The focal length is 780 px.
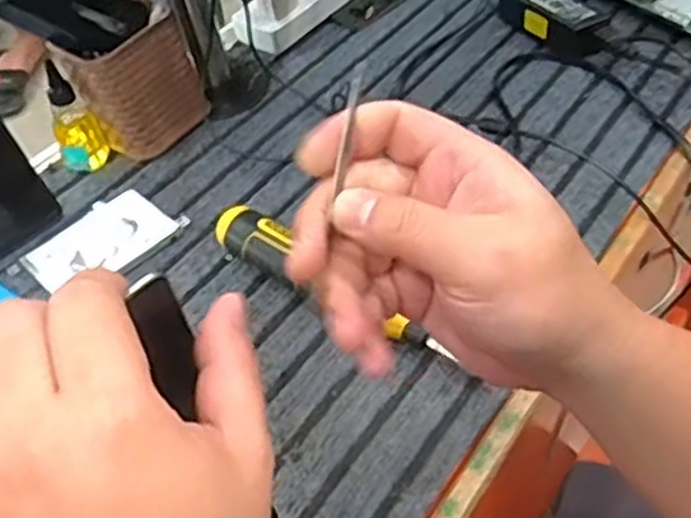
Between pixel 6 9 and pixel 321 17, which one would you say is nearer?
pixel 6 9

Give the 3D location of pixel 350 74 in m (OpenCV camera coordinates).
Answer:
(0.007, -0.174, 0.727)

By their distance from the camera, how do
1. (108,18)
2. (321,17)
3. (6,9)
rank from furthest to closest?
(321,17), (108,18), (6,9)

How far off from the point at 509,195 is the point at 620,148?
0.348 m

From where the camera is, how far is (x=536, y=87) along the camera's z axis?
0.670m

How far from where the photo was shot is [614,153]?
0.606 m

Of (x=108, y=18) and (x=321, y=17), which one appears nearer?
(x=108, y=18)

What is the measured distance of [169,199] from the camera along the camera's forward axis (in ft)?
2.119

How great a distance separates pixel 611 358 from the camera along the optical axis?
307mm

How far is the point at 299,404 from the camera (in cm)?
51.1

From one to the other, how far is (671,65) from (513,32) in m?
0.160

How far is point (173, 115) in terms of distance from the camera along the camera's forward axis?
673 millimetres

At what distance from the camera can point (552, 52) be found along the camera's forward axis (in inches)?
27.21

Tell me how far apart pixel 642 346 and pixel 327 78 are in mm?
485

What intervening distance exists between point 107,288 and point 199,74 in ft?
1.528

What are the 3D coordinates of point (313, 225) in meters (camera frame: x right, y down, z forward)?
(-0.011, -0.014, 0.311)

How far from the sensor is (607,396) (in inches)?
12.49

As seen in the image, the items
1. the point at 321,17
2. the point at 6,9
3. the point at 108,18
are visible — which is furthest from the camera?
the point at 321,17

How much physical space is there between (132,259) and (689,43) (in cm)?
50.3

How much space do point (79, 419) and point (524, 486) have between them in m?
0.435

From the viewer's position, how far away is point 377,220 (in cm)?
30.1

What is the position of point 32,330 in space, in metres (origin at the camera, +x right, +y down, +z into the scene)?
(-0.094, 0.021, 0.255)
